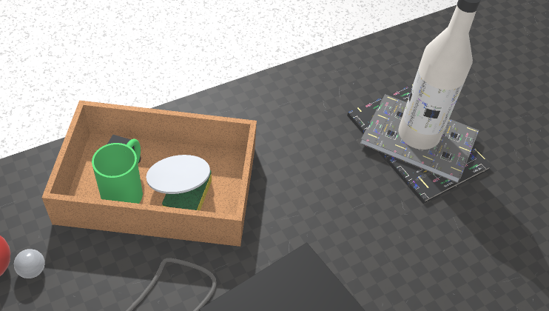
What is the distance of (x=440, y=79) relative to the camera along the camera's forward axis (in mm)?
998

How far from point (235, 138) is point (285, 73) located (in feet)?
0.720

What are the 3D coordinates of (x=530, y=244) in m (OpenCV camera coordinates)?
(0.419, 0.146, 1.050)

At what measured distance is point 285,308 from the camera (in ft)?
2.801

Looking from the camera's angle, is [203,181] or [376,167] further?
[376,167]

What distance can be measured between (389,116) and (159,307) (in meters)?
0.533

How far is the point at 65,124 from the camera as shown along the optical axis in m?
2.225

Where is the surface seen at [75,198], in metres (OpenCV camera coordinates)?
(-0.298, 0.065, 0.960)

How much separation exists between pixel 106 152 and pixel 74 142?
7.9 centimetres

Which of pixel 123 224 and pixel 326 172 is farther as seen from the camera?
pixel 326 172

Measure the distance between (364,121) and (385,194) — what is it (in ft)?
0.518

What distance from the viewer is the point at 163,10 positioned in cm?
262.7

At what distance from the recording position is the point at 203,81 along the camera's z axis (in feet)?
7.859

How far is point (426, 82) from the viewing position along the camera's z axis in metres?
1.019

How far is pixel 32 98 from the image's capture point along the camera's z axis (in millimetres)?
2289

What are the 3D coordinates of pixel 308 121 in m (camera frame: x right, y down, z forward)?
(0.062, -0.063, 1.186)

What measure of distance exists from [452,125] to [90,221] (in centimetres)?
65.3

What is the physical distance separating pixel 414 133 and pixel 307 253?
0.329m

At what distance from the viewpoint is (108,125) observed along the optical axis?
1111 mm

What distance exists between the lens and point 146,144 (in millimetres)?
1124
